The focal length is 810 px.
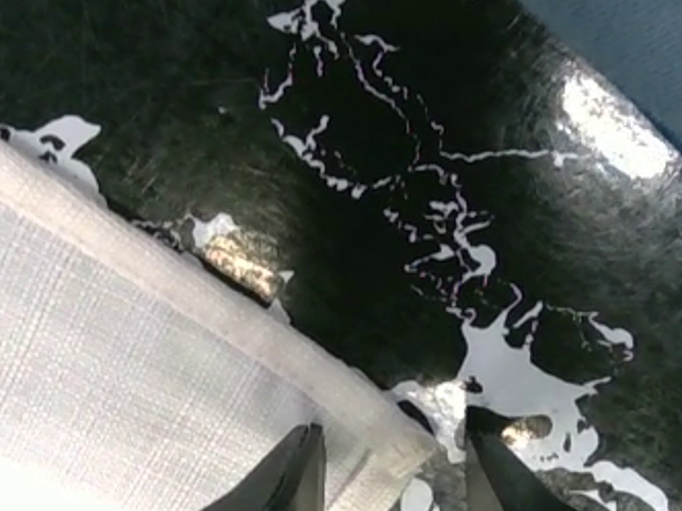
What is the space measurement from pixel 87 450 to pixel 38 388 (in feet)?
0.050

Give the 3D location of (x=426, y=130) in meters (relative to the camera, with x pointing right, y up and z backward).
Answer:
(0.013, 0.019, -0.126)

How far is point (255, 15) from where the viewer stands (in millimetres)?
122

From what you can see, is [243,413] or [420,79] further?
[243,413]

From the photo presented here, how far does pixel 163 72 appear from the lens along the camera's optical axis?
0.127 metres

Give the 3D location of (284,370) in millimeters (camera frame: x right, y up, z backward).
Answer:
(-10, -21, -144)

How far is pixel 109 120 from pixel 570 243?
7.5 cm

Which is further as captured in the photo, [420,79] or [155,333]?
[155,333]

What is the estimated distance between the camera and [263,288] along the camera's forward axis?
0.139 meters

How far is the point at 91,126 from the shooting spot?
0.430 ft

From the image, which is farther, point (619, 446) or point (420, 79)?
point (619, 446)

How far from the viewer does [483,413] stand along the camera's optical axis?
0.144 meters

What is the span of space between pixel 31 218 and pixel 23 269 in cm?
1.0

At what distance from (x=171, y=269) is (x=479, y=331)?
5.3 cm

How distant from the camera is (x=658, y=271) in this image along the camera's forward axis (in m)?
0.131

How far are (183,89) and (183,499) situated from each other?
7.9 centimetres

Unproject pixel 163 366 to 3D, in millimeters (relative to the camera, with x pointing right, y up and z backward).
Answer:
(-32, -20, -146)

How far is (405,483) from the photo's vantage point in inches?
5.95

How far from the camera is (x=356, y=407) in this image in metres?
0.145

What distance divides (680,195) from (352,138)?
5.3 centimetres

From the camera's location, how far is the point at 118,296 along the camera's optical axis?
0.462 ft
